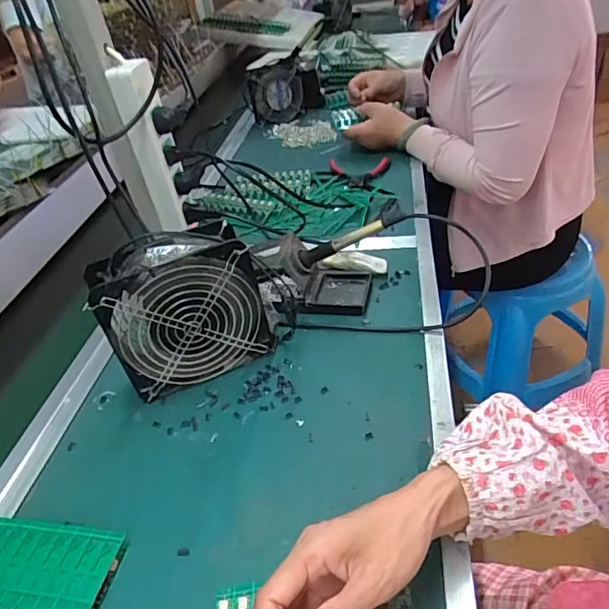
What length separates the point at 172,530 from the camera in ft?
1.359

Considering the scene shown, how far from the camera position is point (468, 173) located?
888mm

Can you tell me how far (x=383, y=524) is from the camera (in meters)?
0.306

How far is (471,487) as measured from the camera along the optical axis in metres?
0.331

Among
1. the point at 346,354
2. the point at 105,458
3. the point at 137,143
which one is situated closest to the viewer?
the point at 105,458

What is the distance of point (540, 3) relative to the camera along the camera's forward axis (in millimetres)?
725

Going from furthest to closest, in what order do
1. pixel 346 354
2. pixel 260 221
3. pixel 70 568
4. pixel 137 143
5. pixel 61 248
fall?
pixel 260 221 > pixel 61 248 > pixel 137 143 > pixel 346 354 > pixel 70 568

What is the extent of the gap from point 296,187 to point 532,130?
0.386 meters

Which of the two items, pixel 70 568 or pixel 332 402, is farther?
pixel 332 402

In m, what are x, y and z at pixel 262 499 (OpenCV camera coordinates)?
(-0.036, 0.167, 0.429)

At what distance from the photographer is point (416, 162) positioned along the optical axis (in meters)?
0.910

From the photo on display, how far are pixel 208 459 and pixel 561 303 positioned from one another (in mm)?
939

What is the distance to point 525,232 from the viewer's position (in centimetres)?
93.7

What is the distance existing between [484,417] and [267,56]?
1547mm

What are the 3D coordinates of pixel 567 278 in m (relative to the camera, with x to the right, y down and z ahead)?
(0.577, -0.058, 1.077)

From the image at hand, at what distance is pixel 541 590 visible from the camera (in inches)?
19.47

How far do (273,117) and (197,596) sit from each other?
102.8cm

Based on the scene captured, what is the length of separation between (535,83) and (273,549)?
734 mm

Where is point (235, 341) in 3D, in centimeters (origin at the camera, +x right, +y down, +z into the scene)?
(-7.2, 3.9, 53.2)

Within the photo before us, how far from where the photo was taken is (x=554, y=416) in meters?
0.374

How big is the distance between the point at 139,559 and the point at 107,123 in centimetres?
49.3

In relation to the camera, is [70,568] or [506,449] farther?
[70,568]

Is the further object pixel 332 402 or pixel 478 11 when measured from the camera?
pixel 478 11
